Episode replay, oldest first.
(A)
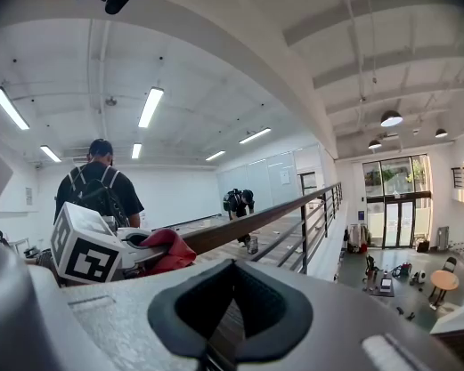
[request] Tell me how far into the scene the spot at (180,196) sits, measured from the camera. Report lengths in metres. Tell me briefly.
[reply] Depth: 6.06 m.
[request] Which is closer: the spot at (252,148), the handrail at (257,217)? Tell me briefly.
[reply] Closer: the handrail at (257,217)
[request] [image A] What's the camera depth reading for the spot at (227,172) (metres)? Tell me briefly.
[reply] It's 6.69 m away.
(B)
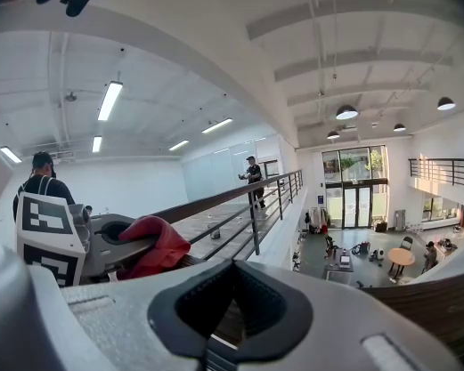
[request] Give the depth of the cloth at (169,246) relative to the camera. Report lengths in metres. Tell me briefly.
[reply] Approximately 0.19 m.
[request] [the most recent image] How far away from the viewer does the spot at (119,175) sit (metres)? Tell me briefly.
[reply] Approximately 4.72 m.
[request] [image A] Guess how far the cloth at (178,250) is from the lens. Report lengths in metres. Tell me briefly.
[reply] The depth is 0.23 m.
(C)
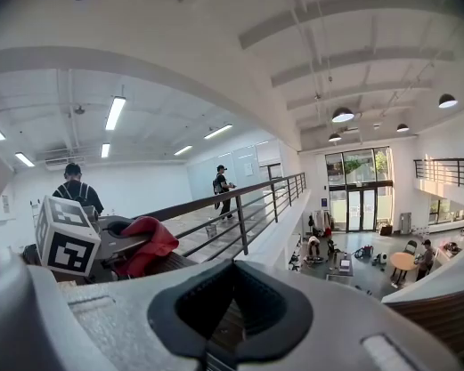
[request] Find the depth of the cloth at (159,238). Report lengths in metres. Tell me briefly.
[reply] Somewhere near 0.22 m.
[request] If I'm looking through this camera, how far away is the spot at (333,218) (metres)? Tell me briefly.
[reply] It's 6.04 m away.
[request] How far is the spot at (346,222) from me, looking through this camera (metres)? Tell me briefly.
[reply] About 5.75 m from the camera.
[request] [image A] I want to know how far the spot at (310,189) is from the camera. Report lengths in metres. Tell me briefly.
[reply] 6.98 m or so.
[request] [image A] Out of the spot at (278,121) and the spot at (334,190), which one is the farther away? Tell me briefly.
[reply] The spot at (278,121) is more distant.
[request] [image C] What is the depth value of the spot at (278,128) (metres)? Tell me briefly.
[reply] Roughly 3.16 m from the viewpoint.
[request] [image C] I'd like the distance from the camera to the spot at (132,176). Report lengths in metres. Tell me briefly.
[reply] 5.35 m.
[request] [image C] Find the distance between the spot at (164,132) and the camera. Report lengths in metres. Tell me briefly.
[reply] Estimated at 5.08 m.
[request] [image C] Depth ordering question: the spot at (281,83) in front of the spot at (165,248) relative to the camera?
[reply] No
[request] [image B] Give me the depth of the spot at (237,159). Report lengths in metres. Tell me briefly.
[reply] The spot at (237,159) sits about 5.28 m away.
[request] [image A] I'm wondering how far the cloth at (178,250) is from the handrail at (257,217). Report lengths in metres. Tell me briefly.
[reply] That's roughly 0.55 m.
